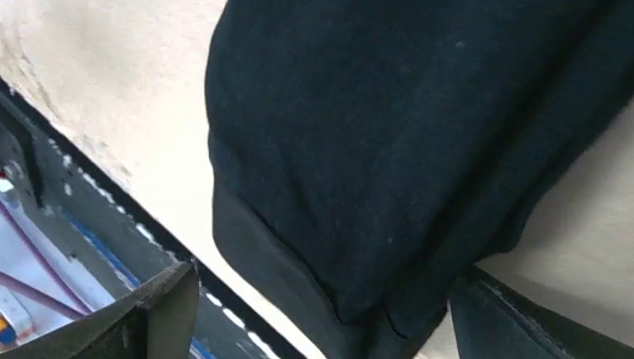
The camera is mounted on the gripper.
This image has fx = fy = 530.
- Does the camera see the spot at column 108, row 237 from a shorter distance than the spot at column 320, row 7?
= no
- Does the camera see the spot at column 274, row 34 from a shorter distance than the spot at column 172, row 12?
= yes
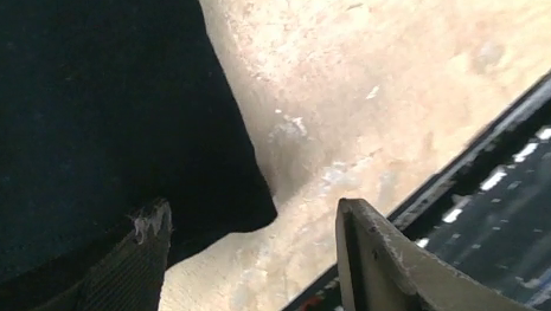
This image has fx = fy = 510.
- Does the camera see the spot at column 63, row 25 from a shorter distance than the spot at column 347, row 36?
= yes
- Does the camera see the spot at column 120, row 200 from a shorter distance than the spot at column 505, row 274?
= yes
